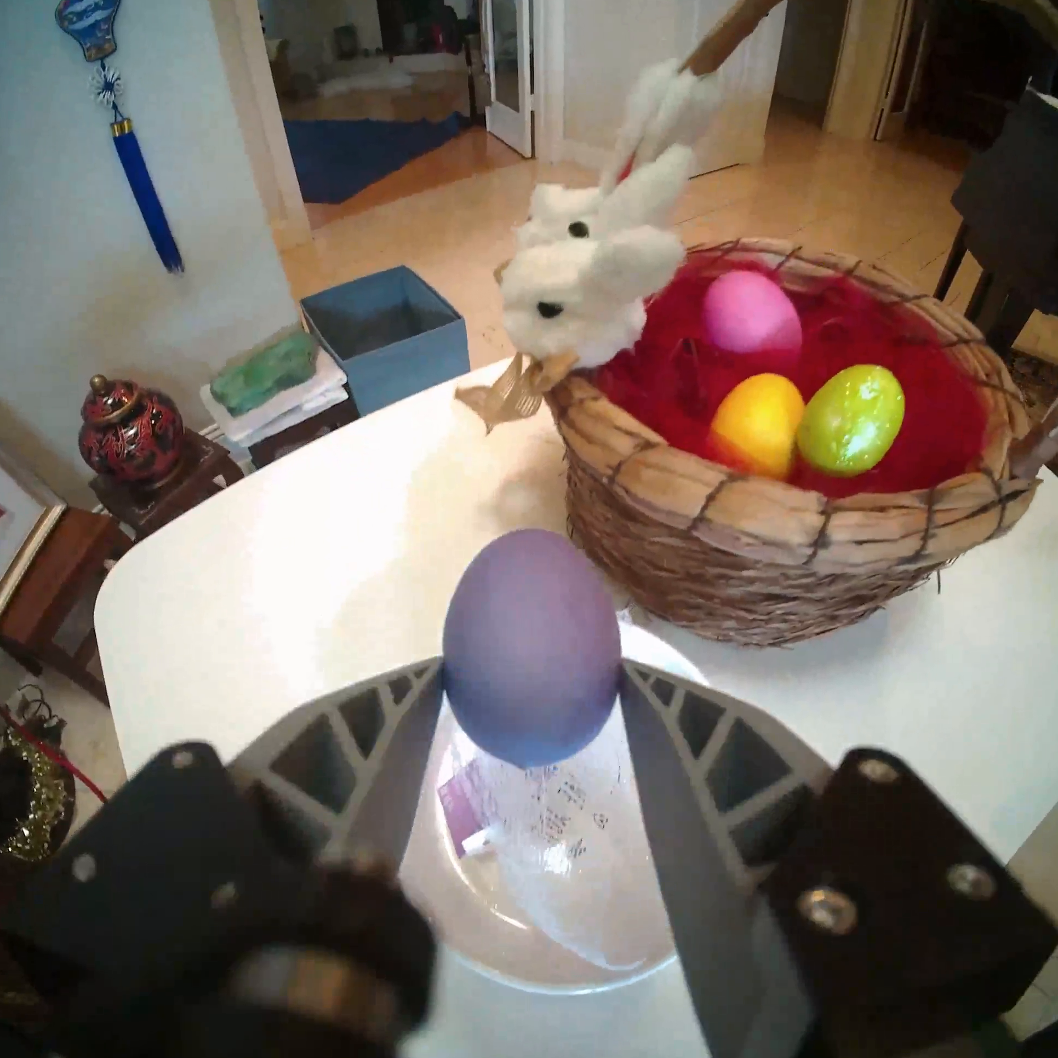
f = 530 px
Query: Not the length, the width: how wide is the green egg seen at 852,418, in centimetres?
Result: 3.4 centimetres.
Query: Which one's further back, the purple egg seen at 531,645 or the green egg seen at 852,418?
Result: The green egg.
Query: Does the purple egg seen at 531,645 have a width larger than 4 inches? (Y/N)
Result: N.
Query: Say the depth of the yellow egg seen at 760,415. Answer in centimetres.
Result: 21.1 centimetres.
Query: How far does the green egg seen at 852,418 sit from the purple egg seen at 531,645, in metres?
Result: 0.151 metres.
